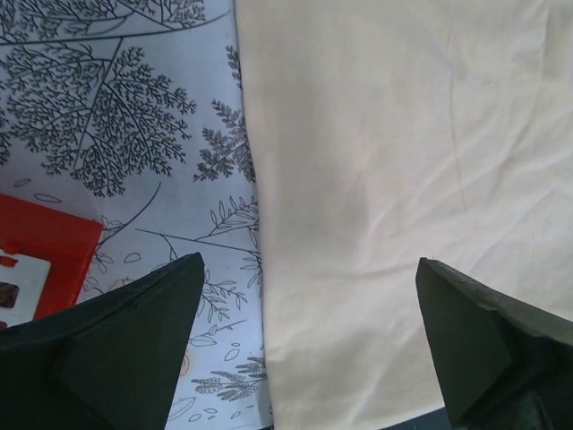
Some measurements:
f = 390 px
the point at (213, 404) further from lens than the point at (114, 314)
yes
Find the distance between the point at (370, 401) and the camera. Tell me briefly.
Roughly 22.7 cm from the viewpoint.
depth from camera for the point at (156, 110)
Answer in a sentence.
I'd estimate 15.2 cm.
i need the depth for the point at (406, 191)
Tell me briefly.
Roughly 18.7 cm from the viewpoint.
